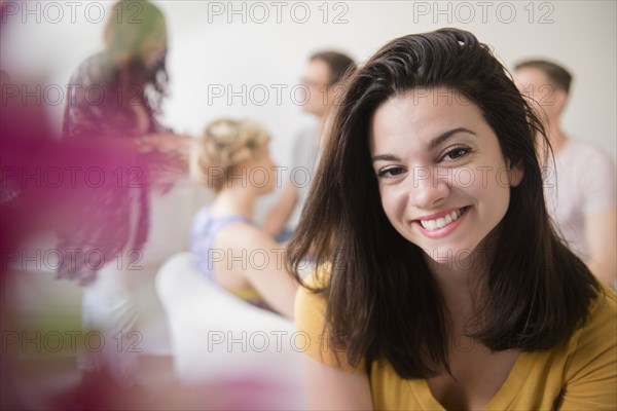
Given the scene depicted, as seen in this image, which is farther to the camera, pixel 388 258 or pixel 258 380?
pixel 258 380

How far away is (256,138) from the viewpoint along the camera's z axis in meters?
1.25

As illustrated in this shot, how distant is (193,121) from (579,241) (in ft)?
2.68

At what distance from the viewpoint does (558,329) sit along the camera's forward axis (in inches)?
26.8

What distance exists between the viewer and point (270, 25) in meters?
1.26

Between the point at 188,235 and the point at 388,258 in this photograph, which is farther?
the point at 188,235

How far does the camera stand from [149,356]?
1161mm

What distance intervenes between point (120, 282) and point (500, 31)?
0.92m

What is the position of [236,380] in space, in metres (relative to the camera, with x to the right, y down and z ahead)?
(-0.14, 0.33, 1.09)

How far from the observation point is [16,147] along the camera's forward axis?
109 centimetres

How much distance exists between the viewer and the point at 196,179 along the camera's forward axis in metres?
1.22

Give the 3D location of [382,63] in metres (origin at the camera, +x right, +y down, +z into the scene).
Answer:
(0.08, -0.16, 0.64)

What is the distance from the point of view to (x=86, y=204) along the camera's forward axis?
113 centimetres

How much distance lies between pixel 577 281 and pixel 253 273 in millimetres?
611

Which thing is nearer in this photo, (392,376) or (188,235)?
(392,376)

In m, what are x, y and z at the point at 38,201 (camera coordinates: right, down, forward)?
(-0.51, -0.01, 1.10)

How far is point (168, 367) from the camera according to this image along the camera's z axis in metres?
1.15

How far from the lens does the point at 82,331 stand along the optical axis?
3.73ft

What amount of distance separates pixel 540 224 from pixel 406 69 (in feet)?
0.80

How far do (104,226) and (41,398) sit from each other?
35 cm

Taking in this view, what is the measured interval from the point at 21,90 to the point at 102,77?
15cm
